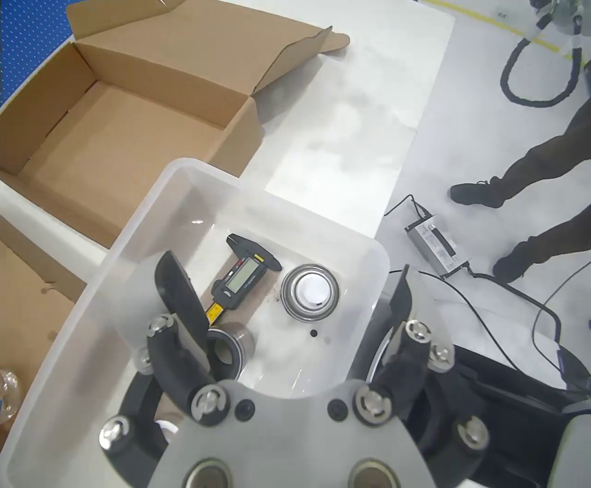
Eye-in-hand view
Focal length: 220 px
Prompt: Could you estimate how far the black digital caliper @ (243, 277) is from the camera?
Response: About 0.239 m from the camera.

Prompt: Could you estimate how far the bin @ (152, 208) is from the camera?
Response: About 0.173 m from the camera.

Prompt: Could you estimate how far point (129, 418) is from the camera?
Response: About 0.065 m from the camera.

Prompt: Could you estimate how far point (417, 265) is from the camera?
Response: About 0.987 m from the camera.

